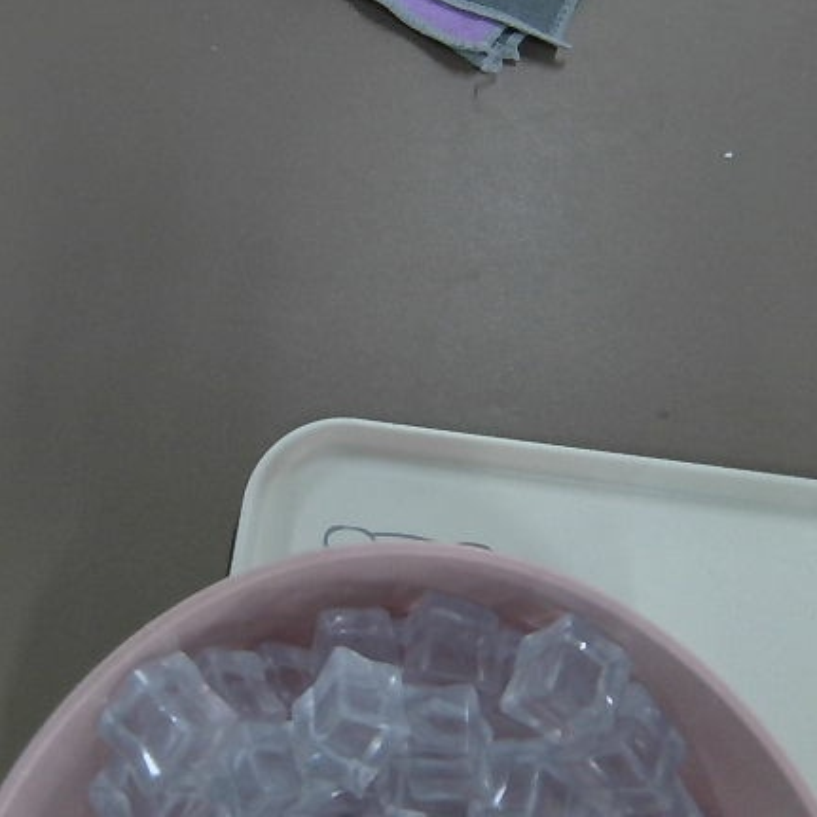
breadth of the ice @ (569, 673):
2.6 centimetres.
